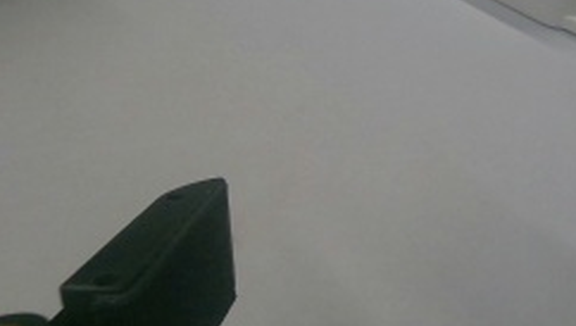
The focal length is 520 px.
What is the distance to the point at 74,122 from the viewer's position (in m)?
0.242

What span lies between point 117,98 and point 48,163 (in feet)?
0.141

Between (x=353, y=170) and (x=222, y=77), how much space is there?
0.295ft

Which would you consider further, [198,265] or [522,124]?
[522,124]

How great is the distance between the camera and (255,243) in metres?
0.174

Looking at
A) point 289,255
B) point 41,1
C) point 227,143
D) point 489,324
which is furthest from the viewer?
point 41,1

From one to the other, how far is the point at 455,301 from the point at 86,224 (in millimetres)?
130

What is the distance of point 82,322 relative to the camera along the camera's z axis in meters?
0.066

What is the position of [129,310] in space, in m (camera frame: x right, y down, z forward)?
(-0.019, 0.018, 0.065)

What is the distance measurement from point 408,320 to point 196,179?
3.84 inches

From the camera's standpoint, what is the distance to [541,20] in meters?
0.233

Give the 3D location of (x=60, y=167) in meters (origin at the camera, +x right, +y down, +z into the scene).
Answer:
(-0.088, 0.002, 0.221)

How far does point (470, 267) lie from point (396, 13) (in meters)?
0.158

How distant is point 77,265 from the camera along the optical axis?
18.2 centimetres

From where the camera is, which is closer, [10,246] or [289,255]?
[289,255]

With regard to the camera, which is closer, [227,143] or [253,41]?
[227,143]

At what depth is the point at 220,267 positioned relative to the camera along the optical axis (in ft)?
0.302

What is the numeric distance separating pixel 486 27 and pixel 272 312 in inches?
6.79

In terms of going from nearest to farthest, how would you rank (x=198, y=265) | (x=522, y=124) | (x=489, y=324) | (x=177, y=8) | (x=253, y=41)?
(x=198, y=265)
(x=489, y=324)
(x=522, y=124)
(x=253, y=41)
(x=177, y=8)

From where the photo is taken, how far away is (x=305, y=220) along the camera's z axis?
0.582 feet

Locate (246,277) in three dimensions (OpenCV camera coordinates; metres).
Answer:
(-0.012, 0.036, 0.165)

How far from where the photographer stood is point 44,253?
189 mm

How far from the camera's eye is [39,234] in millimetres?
196
